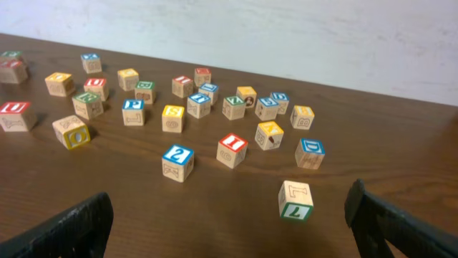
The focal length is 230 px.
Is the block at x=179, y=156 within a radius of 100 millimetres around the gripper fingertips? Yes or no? no
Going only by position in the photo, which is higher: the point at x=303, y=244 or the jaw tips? the jaw tips
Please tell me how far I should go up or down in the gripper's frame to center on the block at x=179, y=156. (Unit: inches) down: 3.0 inches
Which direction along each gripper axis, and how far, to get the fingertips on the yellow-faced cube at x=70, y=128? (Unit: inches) left: 7.9 inches, then down: 2.0 inches, then forward: 7.6 inches
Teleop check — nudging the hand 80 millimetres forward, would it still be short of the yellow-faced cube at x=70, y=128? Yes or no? yes
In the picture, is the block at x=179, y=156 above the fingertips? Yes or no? yes
